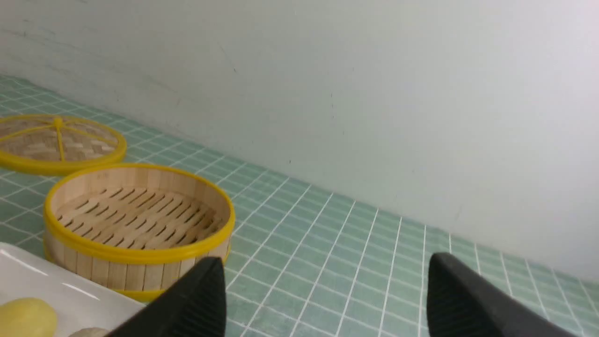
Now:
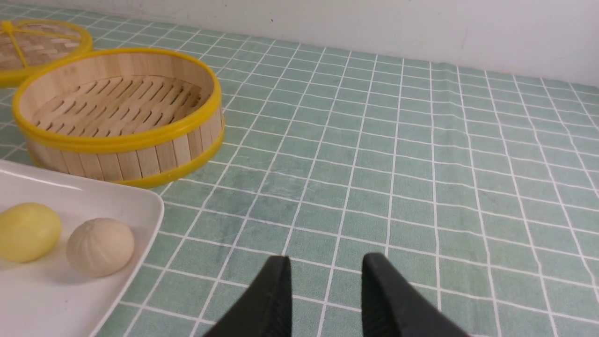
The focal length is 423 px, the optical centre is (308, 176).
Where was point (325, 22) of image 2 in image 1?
[337, 171]
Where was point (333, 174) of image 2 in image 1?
[323, 320]
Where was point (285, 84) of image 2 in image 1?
[291, 220]
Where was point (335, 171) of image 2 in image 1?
[325, 317]
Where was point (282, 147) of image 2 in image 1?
[279, 282]
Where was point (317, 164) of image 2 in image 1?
[309, 306]
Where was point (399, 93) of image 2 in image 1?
[394, 249]
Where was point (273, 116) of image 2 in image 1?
[275, 249]
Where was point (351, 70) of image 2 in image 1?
[353, 218]
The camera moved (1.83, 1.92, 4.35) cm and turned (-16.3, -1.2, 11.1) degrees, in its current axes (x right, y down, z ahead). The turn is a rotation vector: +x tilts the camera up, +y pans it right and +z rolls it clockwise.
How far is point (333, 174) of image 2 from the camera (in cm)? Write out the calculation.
Same point in image 1: (323, 320)
Lens distortion: small
With the camera's turn undone = (323, 320) rotated by (16.3, 1.2, -11.1) degrees = (346, 189)
Disparity in y = 189 − 174 = 15 px
Pixels from centre = 189 − 176 = 13 px
Depth = (focal length × move down − pixels from centre × move ahead) ÷ disparity = (423 × 1.92 − 13 × 4.35) ÷ 15 = (812.16 − 56.55) ÷ 15 = 755.61 ÷ 15 = 50.4 cm
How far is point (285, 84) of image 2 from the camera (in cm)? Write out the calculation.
Same point in image 1: (291, 220)
Lens distortion: small
With the camera's turn undone = (291, 220) rotated by (16.3, 1.2, -11.1) degrees = (297, 101)
Disparity in y = 101 − 84 = 17 px
Pixels from centre = 101 − 176 = -75 px
Depth = (focal length × move down − pixels from centre × move ahead) ÷ disparity = (423 × 1.92 − (-75) × 4.35) ÷ 17 = (812.16 − (-326.25)) ÷ 17 = 1138.41 ÷ 17 = 67.0 cm
